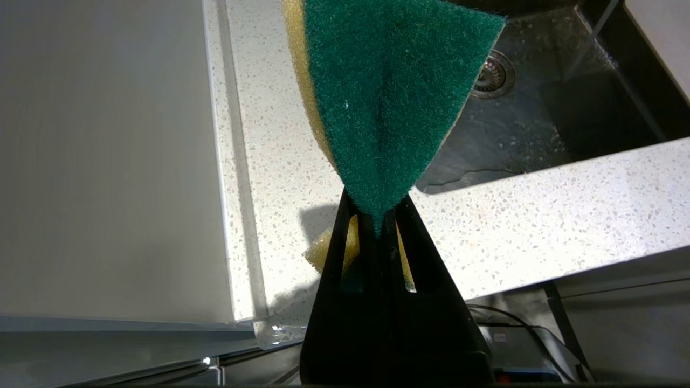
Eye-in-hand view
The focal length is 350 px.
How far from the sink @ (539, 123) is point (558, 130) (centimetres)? Approximately 3.2 cm.
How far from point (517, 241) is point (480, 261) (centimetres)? Approximately 4.0 cm.
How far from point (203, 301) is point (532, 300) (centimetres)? Approximately 115.8 cm.
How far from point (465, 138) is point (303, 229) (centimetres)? Approximately 39.2 cm.
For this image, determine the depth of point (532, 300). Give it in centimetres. Its depth is about 110.9 cm.
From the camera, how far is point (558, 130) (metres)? That's 0.594 m.
